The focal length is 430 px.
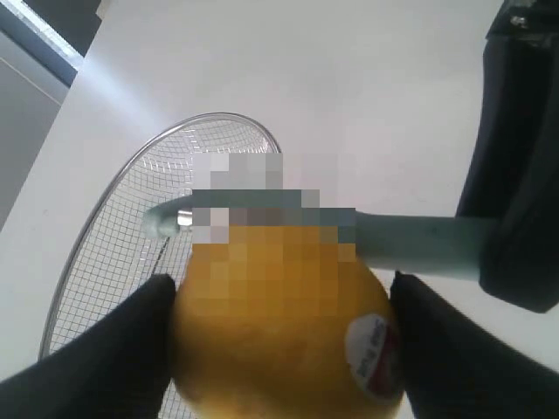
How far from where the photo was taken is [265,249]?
9.9cm

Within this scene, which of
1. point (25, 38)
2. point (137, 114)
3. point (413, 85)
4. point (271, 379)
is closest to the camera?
point (271, 379)

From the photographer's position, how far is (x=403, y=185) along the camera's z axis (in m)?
0.333

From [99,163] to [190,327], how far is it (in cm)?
50.7

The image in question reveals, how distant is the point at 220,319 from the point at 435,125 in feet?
0.982

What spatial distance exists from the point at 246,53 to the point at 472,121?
0.949 ft

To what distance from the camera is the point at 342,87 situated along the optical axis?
0.414m

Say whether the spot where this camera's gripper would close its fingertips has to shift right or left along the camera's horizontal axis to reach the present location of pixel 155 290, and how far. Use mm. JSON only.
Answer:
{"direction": "left", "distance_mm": 31}

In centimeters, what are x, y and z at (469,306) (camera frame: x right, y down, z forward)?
(12.6, 7.7, 28.5)

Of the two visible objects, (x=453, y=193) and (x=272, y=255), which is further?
(x=453, y=193)

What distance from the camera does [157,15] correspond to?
0.700m

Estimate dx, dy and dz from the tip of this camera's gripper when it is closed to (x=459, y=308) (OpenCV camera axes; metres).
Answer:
(0.119, 0.047, 0.168)

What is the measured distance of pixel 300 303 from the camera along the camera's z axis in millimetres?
91

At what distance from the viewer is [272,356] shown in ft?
0.287

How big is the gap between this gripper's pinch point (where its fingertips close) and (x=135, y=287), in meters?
0.302

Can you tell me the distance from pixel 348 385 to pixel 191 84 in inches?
19.83

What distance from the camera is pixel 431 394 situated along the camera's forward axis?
8.9 cm

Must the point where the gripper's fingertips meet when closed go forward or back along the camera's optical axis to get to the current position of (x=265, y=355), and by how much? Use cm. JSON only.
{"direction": "back", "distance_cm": 3.2}

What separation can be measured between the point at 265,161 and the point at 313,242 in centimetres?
26.2

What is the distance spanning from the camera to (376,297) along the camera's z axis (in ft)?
0.320

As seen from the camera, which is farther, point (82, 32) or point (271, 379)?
point (82, 32)

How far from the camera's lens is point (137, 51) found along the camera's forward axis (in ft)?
2.193

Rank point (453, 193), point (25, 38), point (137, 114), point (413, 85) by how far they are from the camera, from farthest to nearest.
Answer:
1. point (25, 38)
2. point (137, 114)
3. point (413, 85)
4. point (453, 193)

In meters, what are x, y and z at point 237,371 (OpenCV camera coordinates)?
(-0.008, 0.037, 0.088)

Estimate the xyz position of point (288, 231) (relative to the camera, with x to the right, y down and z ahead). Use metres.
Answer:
(0.003, 0.010, 0.102)

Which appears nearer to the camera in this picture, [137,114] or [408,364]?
[408,364]

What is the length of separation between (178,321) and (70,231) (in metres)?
0.462
